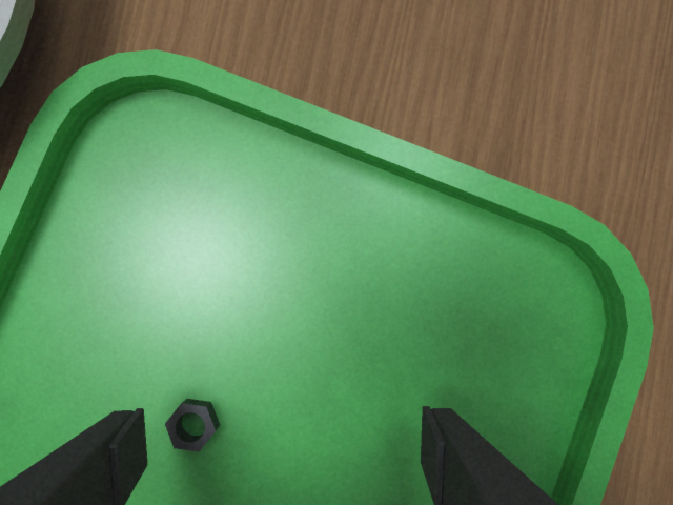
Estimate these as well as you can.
(1) In three-dimensional space, how far apart are the tray at 268,305 and the nut at 178,429 in centimeters?
Solution: It's about 4.4 cm.
(2) Find the distance between the spot at pixel 584,34 and the spot at pixel 640,43. Use centimeters.
Solution: Straight line: 1.9 cm.
(3) How far does the spot at pixel 310,455 lie from the point of view of this shot in centimeters?
Solution: Roughly 15.1 cm from the viewpoint.
(4) I want to know how far the spot at pixel 205,73 is from the camera. Use centimeters.
Solution: It's roughly 14.7 cm from the lens.
(5) Guess how far the nut at 178,429 is from the lens. Use centimeters.
Solution: Roughly 14.6 cm.
